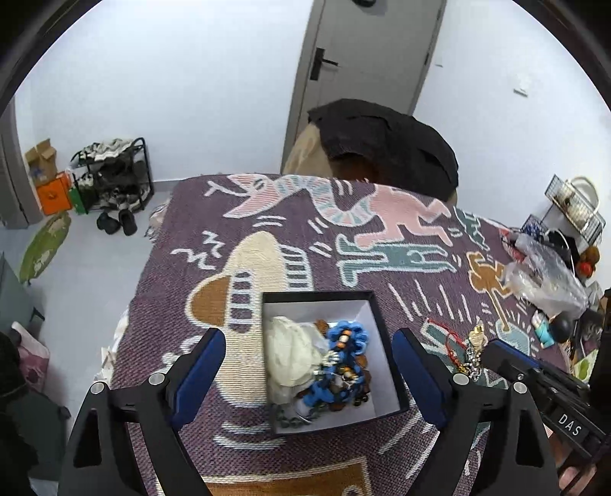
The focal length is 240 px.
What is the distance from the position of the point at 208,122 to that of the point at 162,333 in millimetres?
1540

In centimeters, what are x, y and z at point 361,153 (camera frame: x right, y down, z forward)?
(13.4, -27.8, 52.5)

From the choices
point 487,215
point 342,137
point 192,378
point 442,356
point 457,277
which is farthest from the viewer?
point 487,215

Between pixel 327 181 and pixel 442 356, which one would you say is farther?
pixel 327 181

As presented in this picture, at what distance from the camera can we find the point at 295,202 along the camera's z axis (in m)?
0.385

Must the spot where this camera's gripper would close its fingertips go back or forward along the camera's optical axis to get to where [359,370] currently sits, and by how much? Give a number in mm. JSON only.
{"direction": "forward", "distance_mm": 53}

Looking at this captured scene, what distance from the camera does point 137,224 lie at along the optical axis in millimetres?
1269

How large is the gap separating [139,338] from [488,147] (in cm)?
141.2

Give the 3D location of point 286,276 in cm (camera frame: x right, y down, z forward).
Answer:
(-2.5, 1.3, 28.1)

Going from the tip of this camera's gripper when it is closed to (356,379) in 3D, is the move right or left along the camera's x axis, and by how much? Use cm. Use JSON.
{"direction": "right", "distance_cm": 4.0}

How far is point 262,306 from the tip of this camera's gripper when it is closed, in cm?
6.8

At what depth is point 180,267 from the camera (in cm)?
25.4

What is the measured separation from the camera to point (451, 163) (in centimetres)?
57.8

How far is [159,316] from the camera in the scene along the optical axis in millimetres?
203

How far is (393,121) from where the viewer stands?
1.796ft

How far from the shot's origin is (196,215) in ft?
1.051

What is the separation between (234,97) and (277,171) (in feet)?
2.159

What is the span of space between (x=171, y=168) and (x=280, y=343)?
1768mm

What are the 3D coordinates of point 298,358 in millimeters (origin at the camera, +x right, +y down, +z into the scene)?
(-7, 72, 171)

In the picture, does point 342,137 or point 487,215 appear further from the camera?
point 487,215

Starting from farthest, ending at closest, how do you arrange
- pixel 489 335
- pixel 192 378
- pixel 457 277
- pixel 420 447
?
pixel 457 277, pixel 489 335, pixel 420 447, pixel 192 378

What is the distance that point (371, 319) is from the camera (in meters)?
0.210

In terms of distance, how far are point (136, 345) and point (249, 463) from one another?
0.488ft

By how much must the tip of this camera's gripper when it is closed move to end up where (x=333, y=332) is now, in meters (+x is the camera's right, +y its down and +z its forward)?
(0.023, 0.023, 0.066)

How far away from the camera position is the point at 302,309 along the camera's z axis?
0.211 metres

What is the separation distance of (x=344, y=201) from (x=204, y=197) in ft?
0.792

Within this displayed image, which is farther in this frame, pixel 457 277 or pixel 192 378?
pixel 457 277
